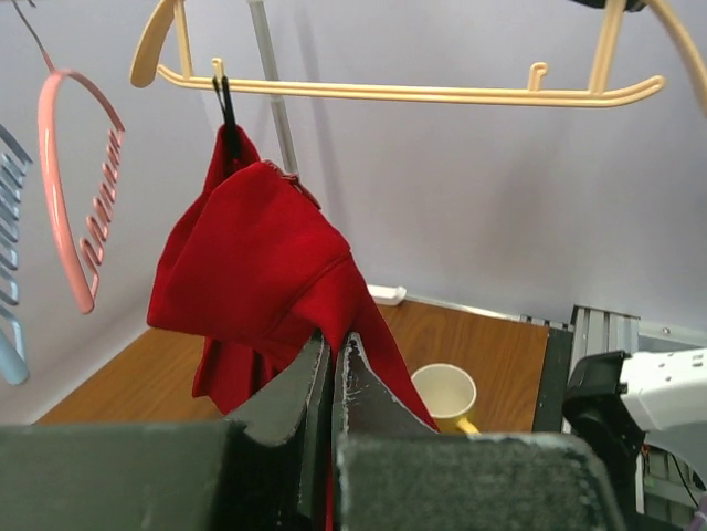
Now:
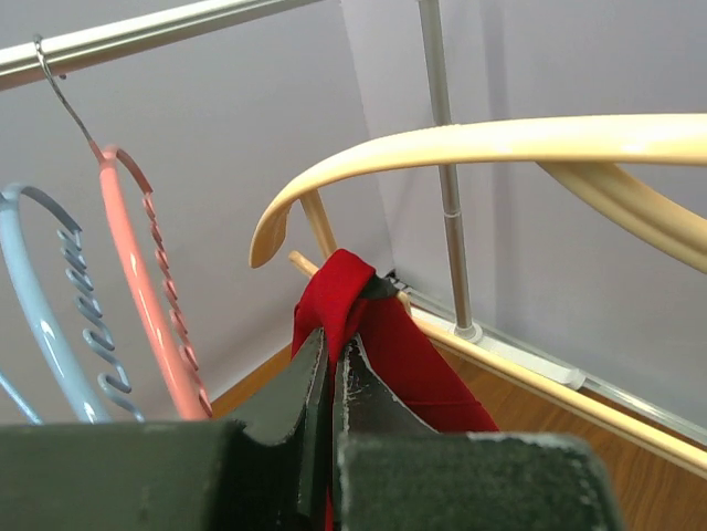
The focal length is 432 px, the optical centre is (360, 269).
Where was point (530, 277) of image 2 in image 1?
[358, 226]
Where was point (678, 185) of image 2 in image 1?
[437, 134]
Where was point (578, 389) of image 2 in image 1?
[401, 302]
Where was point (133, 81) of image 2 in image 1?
out of view
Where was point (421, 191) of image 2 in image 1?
hidden
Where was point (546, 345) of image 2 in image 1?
[378, 283]
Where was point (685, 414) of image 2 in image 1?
[473, 304]
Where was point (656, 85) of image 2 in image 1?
[412, 68]
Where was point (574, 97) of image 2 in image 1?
[366, 80]
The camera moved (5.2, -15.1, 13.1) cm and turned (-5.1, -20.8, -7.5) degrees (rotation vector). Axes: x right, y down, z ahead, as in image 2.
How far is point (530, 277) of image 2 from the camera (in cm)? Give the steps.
Same point in image 1: (358, 226)
Lens distortion: small
Without the rotation = (358, 226) rotated by (5.1, 20.8, 7.5) degrees = (532, 193)
Parallax in y = 193 - 277 = -84 px
Pixels from centre = 193 - 269 = -76 px
Depth = (focal length * move down - pixels from centre * move ahead) / parallax = (432 * (-15.1) - (-76) * 13.1) / (-84) = (-6523.2 - (-995.6)) / (-84) = -5527.6 / (-84) = 65.8 cm
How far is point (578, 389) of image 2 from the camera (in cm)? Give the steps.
Same point in image 1: (401, 302)
Lens distortion: small
Without the rotation = (401, 302) rotated by (5.1, 20.8, 7.5) degrees = (569, 281)
Parallax in y = 281 - 389 = -108 px
Pixels from centre = 281 - 269 = 12 px
Depth = (focal length * move down - pixels from centre * move ahead) / parallax = (432 * (-15.1) - 12 * 13.1) / (-108) = (-6523.2 - 157.2) / (-108) = -6680.4 / (-108) = 61.9 cm
